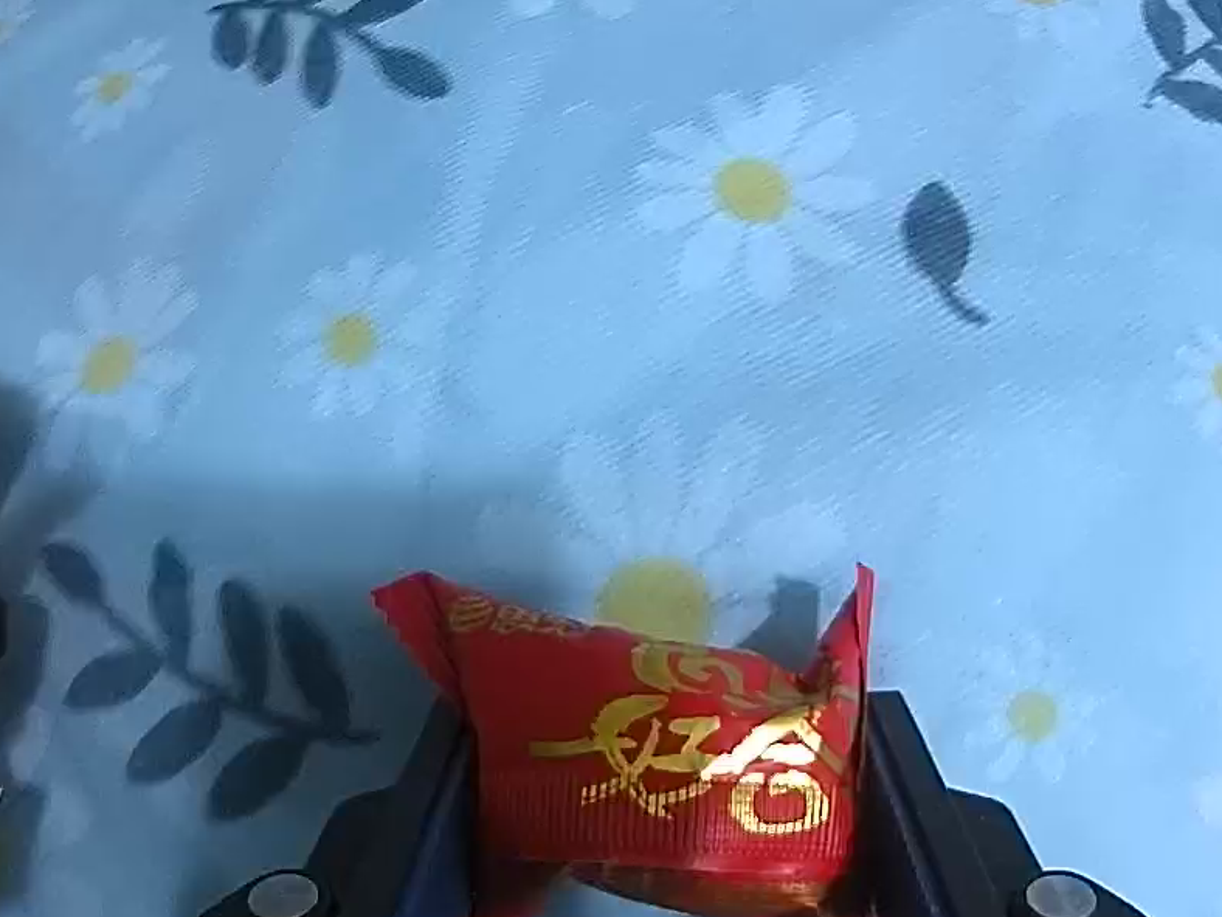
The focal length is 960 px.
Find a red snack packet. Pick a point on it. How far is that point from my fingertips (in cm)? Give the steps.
Where the fingertips would meet: at (684, 724), depth ≈ 12.9 cm
Red snack packet: at (672, 753), depth ≈ 9.0 cm
Forward = object depth - fingertip depth = 9.0 - 12.9 = -3.9 cm
Right of the fingertips ≈ -0.1 cm
Down from the fingertips ≈ -0.8 cm
Total distance = √(forward² + right² + down²) = √((-3.9)² + (-0.1)² + (-0.8)²) = 4.0 cm
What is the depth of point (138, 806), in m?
0.12
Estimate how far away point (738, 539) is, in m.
0.13
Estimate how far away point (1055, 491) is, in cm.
13.0
